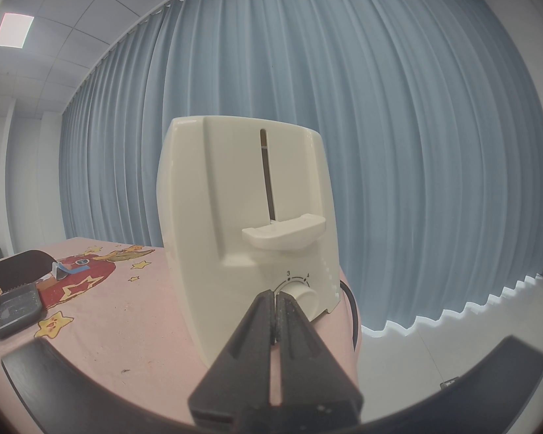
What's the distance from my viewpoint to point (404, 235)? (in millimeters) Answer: 682
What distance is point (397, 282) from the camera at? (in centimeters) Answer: 73
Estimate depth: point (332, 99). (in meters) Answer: 0.65
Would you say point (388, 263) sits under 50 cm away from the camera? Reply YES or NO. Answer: NO
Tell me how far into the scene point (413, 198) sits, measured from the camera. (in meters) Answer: 0.63
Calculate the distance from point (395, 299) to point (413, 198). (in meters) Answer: 0.55
